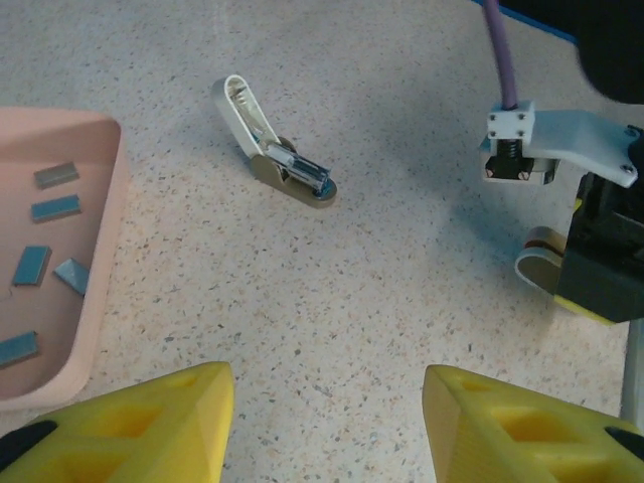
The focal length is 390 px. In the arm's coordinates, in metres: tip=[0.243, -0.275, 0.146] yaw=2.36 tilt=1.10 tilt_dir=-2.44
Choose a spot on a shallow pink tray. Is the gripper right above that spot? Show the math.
Shallow pink tray: at (38, 138)
Where the gripper would land: (286, 457)
Gap right in the picture ≈ -0.182 m
Gap up in the picture ≈ 0.180 m
Picture right, in the arm's axes = (cos(yaw), sin(yaw)) = (cos(2.36), sin(2.36)) = (-0.710, 0.704)
Picture up, in the arm's axes = (-sin(yaw), cos(yaw)) = (-0.704, -0.710)
Move = gap right × picture right + gap up × picture up = -0.182 × (-0.710, 0.704) + 0.180 × (-0.704, -0.710) = (0.003, -0.256) m
New position = tip + move = (0.243, -0.275) + (0.003, -0.256) = (0.246, -0.531) m
Length of the move = √(0.003² + (-0.256)²) = 0.256 m
Lined up (within 0.02 m)? 0.256 ≥ 0.02, so no
